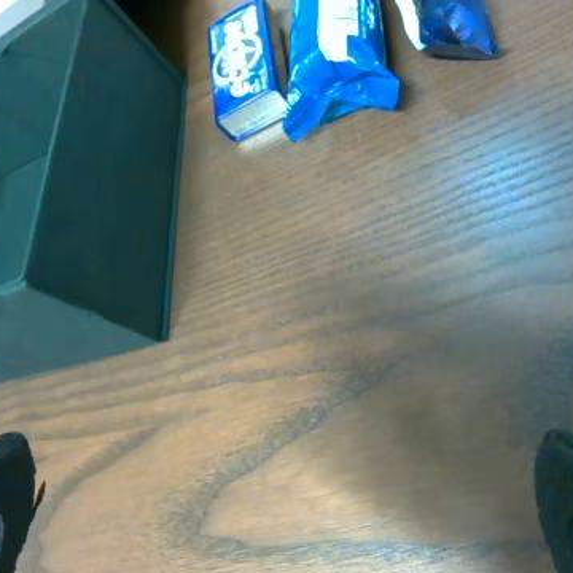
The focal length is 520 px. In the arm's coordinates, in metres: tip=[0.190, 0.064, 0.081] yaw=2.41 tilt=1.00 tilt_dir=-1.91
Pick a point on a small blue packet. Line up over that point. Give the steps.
Small blue packet: pixel (343, 81)
Spot straight below the gripper: (426, 505)
Error right in the picture ≈ -0.009 m
Error up in the picture ≈ 0.170 m
Picture right, in the arm's axes = (cos(yaw), sin(yaw)) = (cos(2.41), sin(2.41)) = (-0.744, 0.668)
Picture up, in the arm's axes = (-sin(yaw), cos(yaw)) = (-0.668, -0.744)
Move = error right × picture right + error up × picture up = -0.009 × (-0.744, 0.668) + 0.170 × (-0.668, -0.744) = (-0.107, -0.132) m
Goal = tip + move = (0.190, 0.064) + (-0.107, -0.132) = (0.083, -0.068) m
Distance to move = √((-0.107)² + (-0.132)²) = 0.170 m
Lined up to begin with (within 0.02 m)? 0.170 ≥ 0.02, so no
